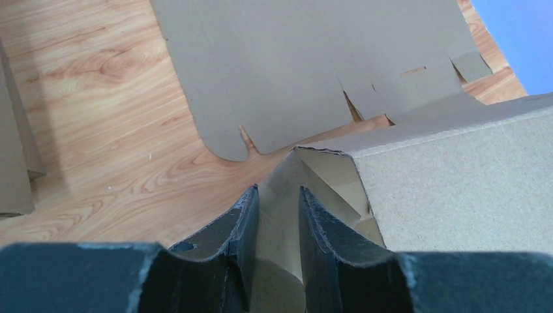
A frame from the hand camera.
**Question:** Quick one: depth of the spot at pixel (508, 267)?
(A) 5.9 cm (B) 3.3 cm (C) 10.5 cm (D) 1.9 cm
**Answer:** B

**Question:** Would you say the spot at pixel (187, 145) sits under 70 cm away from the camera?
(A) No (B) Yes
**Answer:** B

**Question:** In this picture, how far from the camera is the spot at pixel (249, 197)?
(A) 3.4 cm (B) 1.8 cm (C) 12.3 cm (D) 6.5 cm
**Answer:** C

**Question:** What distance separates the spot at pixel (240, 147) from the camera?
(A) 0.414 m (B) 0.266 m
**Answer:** A

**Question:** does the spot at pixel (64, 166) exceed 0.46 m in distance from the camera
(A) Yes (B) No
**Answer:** B

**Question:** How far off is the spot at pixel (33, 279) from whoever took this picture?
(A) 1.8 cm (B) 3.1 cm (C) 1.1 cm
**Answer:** B

